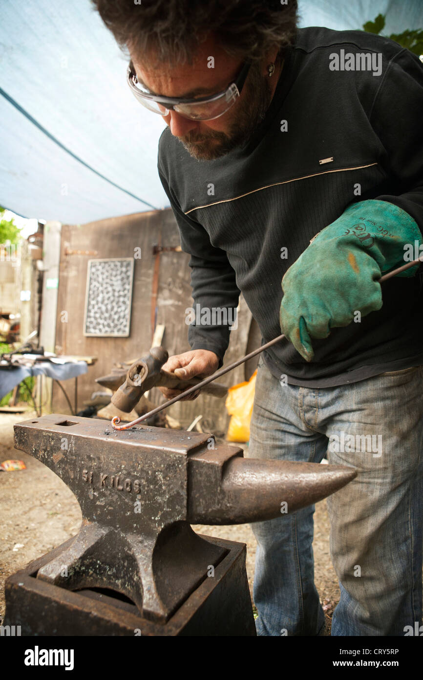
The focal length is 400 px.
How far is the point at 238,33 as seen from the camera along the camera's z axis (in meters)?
0.92

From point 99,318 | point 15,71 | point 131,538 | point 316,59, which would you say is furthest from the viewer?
point 99,318

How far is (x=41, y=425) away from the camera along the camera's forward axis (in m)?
1.11

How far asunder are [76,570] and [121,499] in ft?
0.76

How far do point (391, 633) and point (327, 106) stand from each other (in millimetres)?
1552

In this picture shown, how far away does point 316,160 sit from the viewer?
119 centimetres

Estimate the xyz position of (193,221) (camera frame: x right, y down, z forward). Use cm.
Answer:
(-7, -46, 156)

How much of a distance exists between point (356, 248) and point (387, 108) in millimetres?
473

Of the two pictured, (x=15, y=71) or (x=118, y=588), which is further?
(x=15, y=71)

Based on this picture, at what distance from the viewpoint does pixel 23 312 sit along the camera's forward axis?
7074mm

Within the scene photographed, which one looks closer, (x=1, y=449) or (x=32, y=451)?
(x=32, y=451)

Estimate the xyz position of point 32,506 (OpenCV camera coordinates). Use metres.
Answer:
(-1.38, 1.28, 3.12)

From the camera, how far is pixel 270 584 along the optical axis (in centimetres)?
151

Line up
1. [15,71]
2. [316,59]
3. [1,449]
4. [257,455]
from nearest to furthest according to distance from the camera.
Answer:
[316,59]
[257,455]
[15,71]
[1,449]

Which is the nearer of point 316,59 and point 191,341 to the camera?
point 316,59

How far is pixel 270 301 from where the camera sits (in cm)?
138

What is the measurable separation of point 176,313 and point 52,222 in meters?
2.54

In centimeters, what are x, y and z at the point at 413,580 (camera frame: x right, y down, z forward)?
(59, 71, 119)

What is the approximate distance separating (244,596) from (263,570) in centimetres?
43

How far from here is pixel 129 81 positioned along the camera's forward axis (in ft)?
3.62

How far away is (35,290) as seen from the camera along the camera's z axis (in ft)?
21.2

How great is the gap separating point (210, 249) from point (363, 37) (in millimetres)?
828

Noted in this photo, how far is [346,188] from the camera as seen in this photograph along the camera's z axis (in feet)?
3.81
